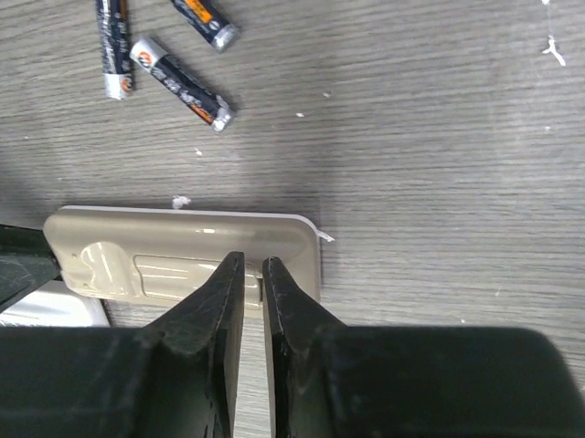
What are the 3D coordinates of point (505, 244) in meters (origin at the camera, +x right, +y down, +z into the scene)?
(0.078, 0.009, 0.153)

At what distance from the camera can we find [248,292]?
0.528ft

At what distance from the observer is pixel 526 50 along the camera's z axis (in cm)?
12.1

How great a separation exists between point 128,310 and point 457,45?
20.2 centimetres

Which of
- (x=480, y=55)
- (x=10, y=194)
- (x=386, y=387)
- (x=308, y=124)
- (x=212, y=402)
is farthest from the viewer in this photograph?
(x=10, y=194)

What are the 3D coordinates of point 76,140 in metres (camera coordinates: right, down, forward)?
(-0.097, -0.035, 0.169)

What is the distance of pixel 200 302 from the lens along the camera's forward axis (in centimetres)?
9.4

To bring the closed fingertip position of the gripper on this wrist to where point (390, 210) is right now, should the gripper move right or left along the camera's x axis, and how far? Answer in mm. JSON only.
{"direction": "right", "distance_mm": 53}

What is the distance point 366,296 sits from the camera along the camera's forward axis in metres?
0.178

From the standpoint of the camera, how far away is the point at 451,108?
5.22 inches

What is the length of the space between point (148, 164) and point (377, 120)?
9.6 centimetres

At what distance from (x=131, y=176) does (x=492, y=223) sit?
14.8cm

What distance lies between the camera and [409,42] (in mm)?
126

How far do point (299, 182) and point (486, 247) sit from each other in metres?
0.075

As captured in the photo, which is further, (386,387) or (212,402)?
(212,402)

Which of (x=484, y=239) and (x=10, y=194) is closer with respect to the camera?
(x=484, y=239)

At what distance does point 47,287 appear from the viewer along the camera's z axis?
19.8 cm

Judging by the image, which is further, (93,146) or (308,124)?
(93,146)

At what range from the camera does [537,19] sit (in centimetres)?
11.7

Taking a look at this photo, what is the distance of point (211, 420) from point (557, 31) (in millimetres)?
134

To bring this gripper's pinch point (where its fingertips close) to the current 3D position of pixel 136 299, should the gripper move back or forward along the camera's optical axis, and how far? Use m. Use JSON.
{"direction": "forward", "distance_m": 0.031}

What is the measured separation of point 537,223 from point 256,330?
13.3 cm

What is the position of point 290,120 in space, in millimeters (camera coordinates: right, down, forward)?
(-1, -36, 145)

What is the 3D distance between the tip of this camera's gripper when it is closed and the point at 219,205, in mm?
35

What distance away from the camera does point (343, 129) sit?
0.143 meters

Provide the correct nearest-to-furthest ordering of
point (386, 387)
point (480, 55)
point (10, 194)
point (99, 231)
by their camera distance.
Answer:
point (386, 387) < point (480, 55) < point (99, 231) < point (10, 194)

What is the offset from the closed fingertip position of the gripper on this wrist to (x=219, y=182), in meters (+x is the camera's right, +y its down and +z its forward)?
(-0.015, -0.032, 0.016)
